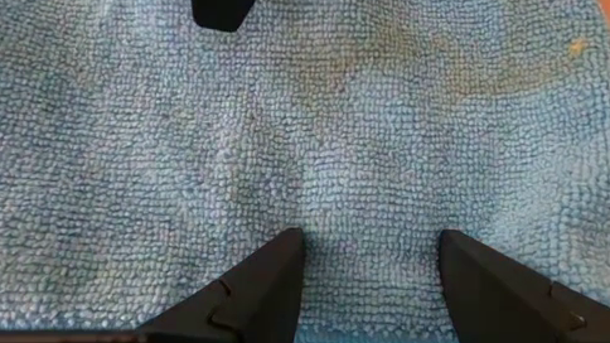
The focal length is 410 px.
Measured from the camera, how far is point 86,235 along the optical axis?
11.7cm

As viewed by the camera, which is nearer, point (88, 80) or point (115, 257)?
point (115, 257)

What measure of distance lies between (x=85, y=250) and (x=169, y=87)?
52 mm

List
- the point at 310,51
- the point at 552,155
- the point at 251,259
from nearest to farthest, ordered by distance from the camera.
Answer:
the point at 251,259
the point at 552,155
the point at 310,51

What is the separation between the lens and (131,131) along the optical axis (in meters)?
0.126

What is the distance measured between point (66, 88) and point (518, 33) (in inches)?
5.62

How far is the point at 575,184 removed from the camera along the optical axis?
0.101 metres

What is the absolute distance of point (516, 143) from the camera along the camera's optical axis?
11.4cm

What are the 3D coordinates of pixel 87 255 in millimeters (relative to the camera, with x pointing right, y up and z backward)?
(-58, -23, -115)

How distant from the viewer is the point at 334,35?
0.130 meters

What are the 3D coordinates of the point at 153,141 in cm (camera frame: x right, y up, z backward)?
(-4.4, 0.9, -12.4)

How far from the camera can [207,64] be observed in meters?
0.130

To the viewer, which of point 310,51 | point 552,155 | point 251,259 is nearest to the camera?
point 251,259

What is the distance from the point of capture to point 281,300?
7.9 centimetres

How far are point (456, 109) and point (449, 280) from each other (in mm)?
54

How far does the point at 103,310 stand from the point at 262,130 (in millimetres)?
63

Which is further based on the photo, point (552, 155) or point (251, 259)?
point (552, 155)

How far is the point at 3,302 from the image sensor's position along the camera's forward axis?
11.0cm

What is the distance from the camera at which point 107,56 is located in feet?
0.450

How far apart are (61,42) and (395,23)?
0.109 m

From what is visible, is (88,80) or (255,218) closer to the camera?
(255,218)

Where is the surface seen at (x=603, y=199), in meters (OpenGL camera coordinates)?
(0.076, -0.007, -0.097)

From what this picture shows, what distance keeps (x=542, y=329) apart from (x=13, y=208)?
0.434ft
